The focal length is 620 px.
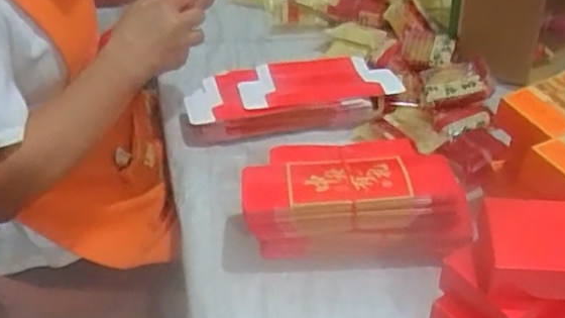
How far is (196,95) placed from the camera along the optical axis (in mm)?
1069

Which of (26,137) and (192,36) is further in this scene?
(192,36)

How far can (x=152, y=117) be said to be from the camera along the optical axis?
1077mm

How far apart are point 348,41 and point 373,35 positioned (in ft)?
0.170

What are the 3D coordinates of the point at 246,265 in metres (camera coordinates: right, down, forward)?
(-0.047, 0.142, 0.826)

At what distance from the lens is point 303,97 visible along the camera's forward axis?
106.0cm

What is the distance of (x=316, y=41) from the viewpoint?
1.289 metres

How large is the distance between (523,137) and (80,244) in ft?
2.127

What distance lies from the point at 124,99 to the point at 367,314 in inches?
15.79

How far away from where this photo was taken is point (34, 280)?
1.081 meters

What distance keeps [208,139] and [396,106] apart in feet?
1.048

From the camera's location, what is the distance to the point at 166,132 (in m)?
1.060

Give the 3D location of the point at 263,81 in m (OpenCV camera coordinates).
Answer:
(-0.030, -0.133, 1.086)

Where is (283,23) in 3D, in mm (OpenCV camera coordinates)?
(4, -286, 1341)

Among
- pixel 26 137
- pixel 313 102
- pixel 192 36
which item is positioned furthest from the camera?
pixel 313 102

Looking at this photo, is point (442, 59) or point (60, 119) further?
point (442, 59)

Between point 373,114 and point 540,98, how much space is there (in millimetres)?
314

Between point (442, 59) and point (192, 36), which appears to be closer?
point (192, 36)

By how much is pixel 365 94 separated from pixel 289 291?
42.7 centimetres

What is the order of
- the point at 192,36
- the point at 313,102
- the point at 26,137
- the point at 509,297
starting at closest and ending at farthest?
1. the point at 509,297
2. the point at 26,137
3. the point at 192,36
4. the point at 313,102

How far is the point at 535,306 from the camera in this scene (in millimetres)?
591

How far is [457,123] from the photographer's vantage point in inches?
40.00

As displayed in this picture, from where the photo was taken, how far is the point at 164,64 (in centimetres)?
82.1
